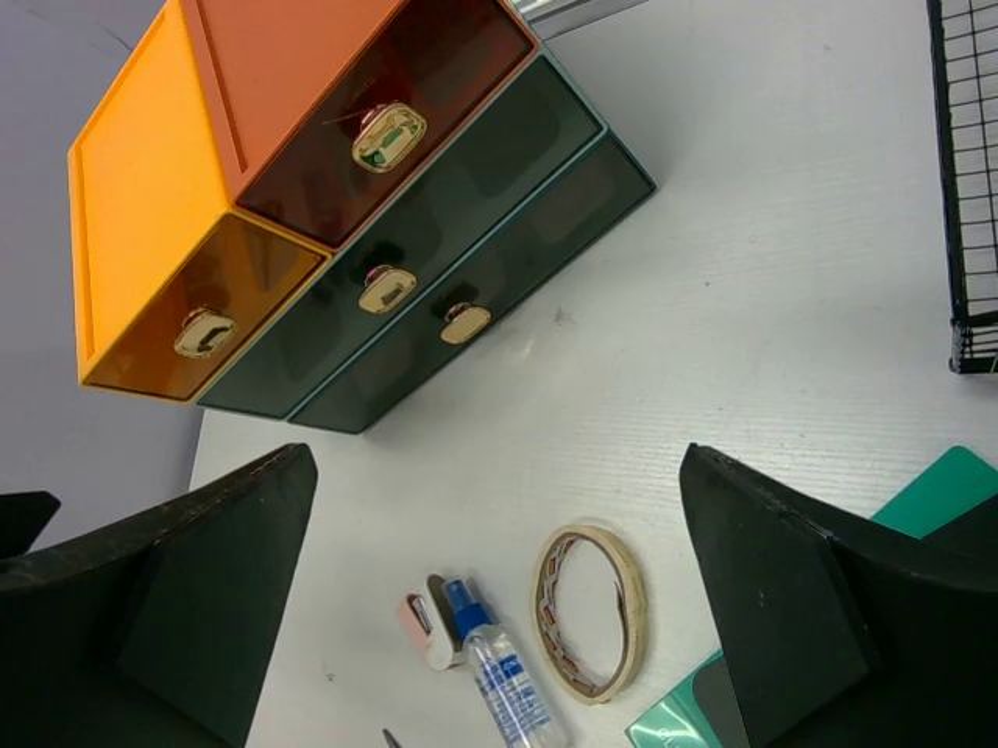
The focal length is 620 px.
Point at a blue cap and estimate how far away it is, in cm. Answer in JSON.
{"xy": [470, 614], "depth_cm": 42.4}
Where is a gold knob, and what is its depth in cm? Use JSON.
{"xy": [393, 128], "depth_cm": 31.2}
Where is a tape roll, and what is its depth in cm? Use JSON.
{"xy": [632, 600], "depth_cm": 37.0}
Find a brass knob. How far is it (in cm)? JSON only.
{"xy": [390, 284], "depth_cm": 40.1}
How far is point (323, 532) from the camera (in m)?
0.56
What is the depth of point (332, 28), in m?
0.30
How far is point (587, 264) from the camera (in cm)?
45.8
